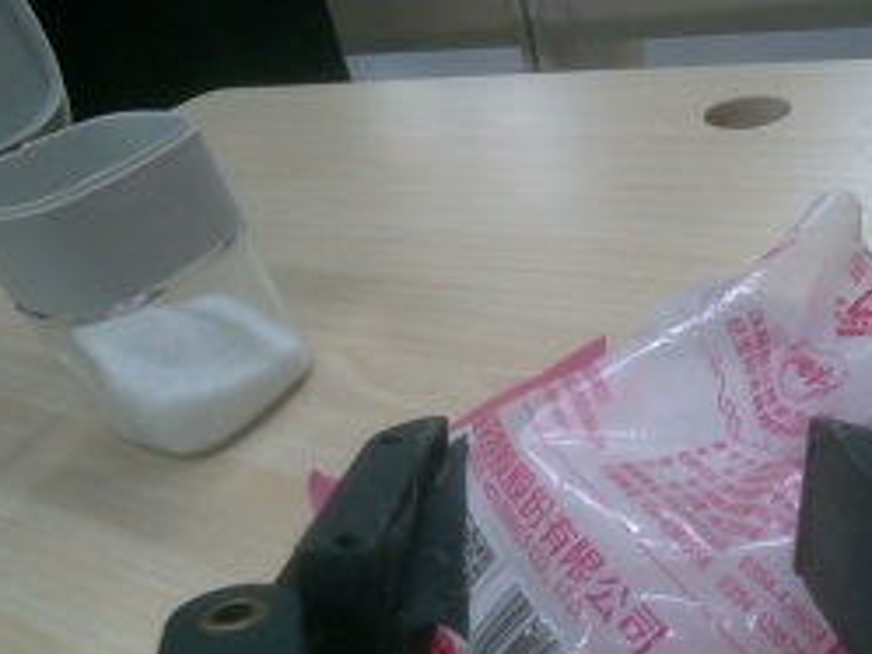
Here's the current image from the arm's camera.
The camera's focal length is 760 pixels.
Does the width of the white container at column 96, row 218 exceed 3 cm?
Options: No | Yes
Yes
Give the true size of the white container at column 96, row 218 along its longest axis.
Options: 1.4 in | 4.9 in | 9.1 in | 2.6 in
4.9 in
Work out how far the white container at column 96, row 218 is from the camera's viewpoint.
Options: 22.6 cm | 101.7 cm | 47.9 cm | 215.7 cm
22.6 cm
